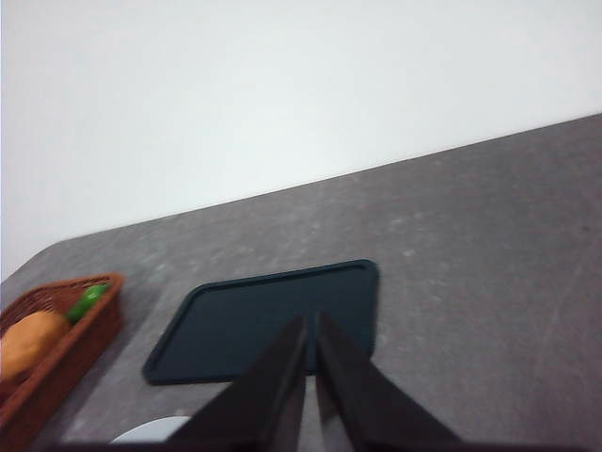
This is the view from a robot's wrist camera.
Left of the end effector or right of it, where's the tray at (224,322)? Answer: The answer is left.
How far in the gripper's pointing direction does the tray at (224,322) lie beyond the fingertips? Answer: It's 13.1 in.
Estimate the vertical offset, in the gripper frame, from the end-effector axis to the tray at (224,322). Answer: It's 8.9 in down in the gripper's frame.
